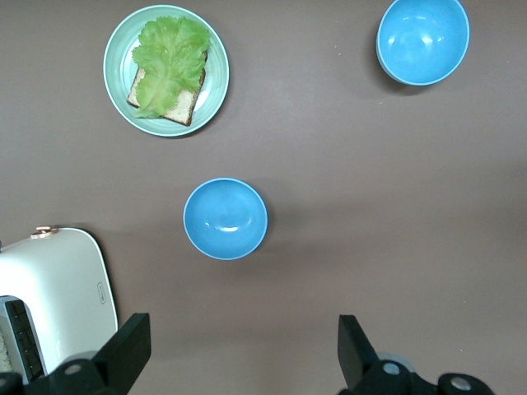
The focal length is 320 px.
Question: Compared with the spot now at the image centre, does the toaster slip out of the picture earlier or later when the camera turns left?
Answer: later

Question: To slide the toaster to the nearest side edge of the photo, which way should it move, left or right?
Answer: left

